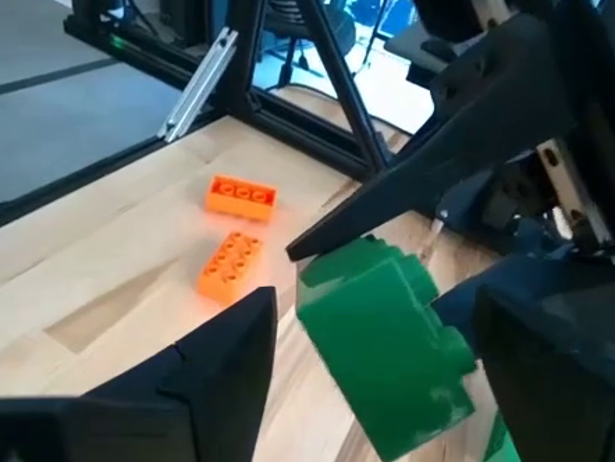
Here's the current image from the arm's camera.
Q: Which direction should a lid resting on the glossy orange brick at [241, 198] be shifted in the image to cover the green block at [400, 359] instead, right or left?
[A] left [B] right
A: B
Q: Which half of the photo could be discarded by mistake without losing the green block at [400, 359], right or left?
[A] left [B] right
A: A
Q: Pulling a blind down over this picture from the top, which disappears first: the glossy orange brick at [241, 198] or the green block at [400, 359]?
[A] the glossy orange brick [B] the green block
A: A
